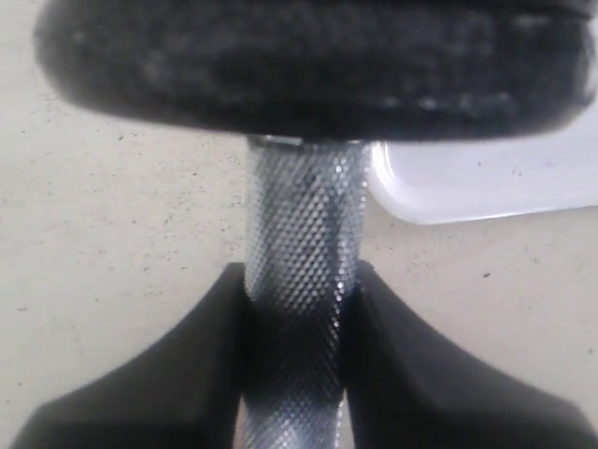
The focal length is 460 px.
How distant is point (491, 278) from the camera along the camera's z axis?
23.0 centimetres

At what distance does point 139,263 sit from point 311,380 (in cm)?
11.4

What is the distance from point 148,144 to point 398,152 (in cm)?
11.8

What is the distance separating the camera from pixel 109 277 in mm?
190

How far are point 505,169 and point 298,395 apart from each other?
18.3 cm

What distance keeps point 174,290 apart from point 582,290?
0.673ft

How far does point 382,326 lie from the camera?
0.089 meters

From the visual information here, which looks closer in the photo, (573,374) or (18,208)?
(18,208)

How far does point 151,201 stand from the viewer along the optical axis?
0.647 feet

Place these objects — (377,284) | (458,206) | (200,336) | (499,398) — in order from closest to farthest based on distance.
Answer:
(499,398)
(200,336)
(377,284)
(458,206)

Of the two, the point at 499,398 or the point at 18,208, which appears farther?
the point at 18,208

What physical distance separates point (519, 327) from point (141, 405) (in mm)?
214

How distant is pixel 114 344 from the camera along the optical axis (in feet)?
0.610

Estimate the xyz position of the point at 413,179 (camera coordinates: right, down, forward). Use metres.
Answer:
(0.057, -0.012, 0.228)

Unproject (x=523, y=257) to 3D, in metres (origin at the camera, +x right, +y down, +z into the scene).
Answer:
(0.115, 0.027, 0.235)

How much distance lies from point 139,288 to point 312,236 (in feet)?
0.400

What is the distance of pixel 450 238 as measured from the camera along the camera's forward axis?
228 millimetres

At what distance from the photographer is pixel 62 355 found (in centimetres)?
18.1

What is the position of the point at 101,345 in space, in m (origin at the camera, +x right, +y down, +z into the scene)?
(-0.078, 0.056, 0.185)

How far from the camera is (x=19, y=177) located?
0.188 m

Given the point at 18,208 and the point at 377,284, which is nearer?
the point at 377,284

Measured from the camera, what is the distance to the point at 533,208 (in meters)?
0.240

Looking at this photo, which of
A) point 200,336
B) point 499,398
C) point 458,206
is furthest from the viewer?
point 458,206
